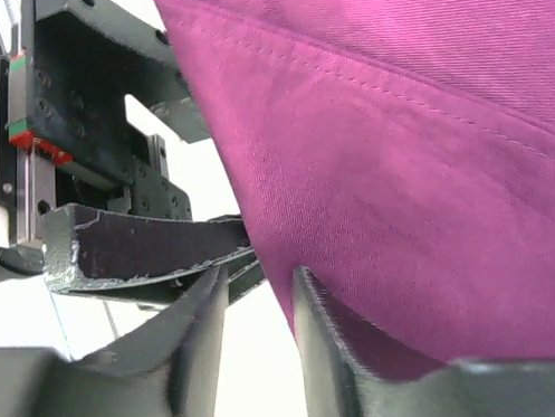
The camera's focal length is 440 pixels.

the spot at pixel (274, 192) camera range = 141 millimeters
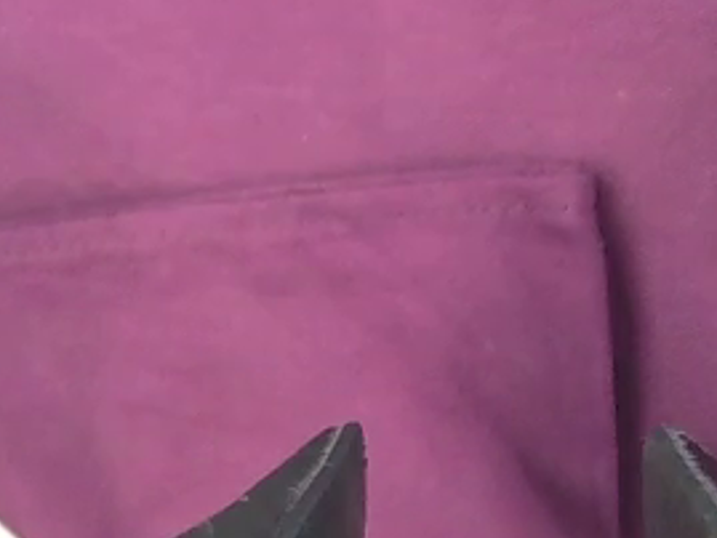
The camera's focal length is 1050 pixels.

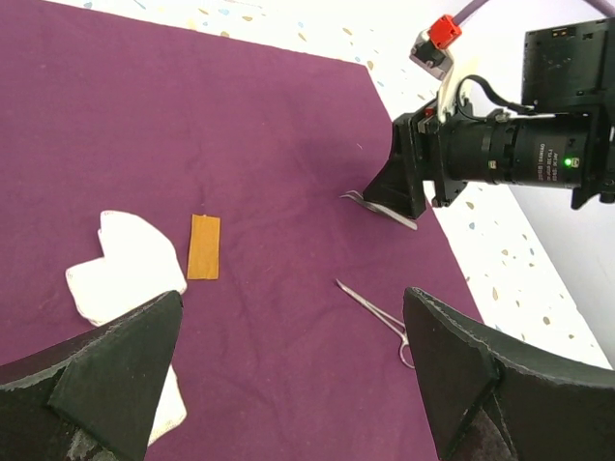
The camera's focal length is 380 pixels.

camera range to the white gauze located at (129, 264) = 272 millimeters
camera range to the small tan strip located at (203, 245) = 317 millimeters
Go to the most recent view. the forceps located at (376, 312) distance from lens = 385 millimeters
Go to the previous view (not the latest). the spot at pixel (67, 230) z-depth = 216 millimeters
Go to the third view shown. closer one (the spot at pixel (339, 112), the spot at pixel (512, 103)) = The spot at pixel (512, 103)
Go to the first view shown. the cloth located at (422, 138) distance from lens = 122 millimeters
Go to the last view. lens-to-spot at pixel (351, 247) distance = 405 millimeters
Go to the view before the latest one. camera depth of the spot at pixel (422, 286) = 183 millimeters
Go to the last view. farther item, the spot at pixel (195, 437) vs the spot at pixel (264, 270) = The spot at pixel (264, 270)
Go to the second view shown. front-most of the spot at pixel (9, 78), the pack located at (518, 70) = The pack located at (518, 70)
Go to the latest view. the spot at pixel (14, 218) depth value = 257 millimeters
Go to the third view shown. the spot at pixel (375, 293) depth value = 396 millimeters
